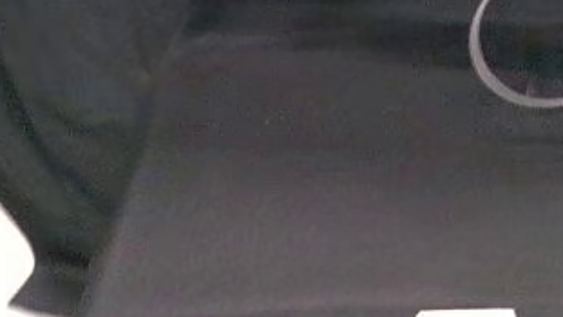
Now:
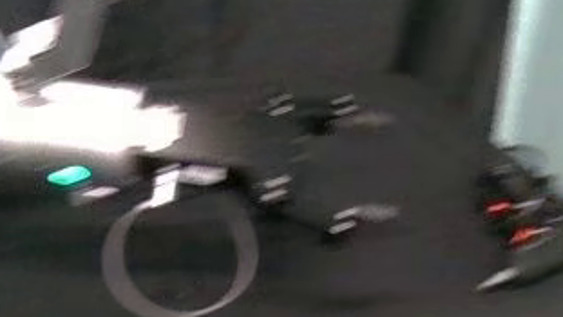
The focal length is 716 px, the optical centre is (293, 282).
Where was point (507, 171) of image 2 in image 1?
out of view
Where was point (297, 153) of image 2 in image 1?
out of view
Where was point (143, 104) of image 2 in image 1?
out of view
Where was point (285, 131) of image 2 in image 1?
out of view
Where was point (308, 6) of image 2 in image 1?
out of view
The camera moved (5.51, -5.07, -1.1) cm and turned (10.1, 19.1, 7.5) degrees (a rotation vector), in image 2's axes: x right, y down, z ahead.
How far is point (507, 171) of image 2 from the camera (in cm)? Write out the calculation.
Same point in image 1: out of view, so can't triangulate
Estimated depth: about 57.5 cm
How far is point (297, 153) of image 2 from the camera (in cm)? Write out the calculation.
Same point in image 1: out of view, so can't triangulate
Estimated depth: about 41.0 cm
